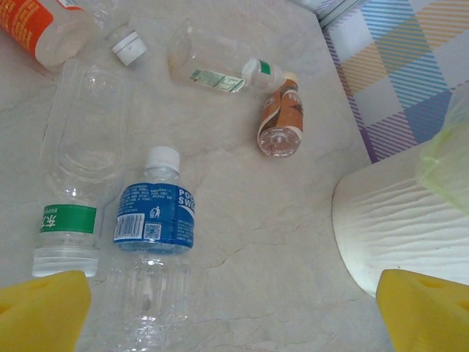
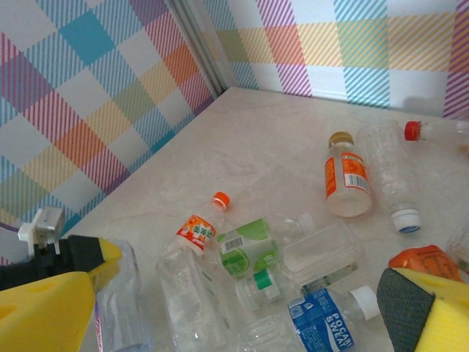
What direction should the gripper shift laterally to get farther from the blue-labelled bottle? Left
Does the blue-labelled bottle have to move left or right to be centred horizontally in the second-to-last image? Right
